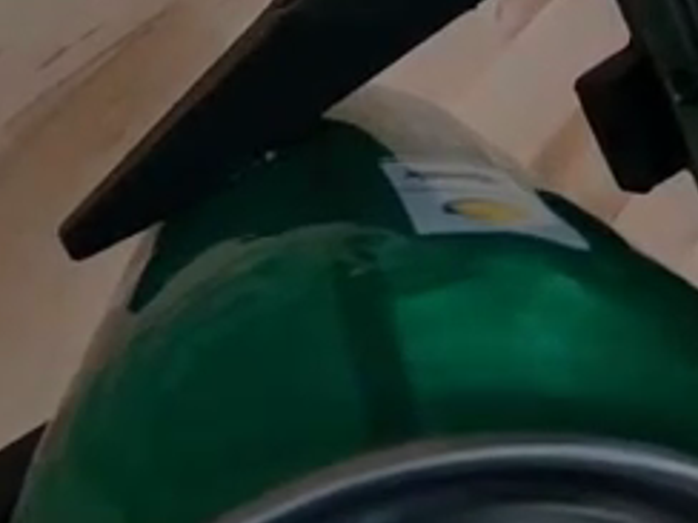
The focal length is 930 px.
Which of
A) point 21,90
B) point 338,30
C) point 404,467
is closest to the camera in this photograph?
point 404,467

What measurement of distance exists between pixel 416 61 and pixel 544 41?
0.074 meters

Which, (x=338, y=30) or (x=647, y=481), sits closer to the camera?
(x=647, y=481)

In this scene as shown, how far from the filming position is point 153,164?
10.6cm

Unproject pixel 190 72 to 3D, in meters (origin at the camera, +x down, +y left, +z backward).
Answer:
(-0.060, 0.051, -0.295)

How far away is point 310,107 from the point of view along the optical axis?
105 millimetres

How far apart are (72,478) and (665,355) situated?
0.137ft

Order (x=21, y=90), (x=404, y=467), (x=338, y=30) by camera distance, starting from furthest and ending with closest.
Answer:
(x=21, y=90), (x=338, y=30), (x=404, y=467)

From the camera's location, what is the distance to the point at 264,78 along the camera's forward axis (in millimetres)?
104

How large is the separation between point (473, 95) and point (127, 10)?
0.473 feet

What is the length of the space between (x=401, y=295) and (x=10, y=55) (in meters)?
0.231

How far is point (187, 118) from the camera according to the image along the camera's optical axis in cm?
10.5

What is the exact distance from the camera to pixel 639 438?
0.056 metres

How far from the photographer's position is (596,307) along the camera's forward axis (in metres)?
0.064

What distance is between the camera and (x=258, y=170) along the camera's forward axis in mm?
102

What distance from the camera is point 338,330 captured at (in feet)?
0.199

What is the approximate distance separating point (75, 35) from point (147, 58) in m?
0.023

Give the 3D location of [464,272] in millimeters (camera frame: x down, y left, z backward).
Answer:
(1, -8, -65)

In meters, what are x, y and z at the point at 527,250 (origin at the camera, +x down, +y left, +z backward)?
(-0.001, -0.013, -0.068)

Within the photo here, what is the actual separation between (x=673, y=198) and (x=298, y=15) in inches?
14.80

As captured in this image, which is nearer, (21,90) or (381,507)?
(381,507)

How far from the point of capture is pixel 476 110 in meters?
0.369

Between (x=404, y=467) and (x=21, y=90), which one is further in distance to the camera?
(x=21, y=90)
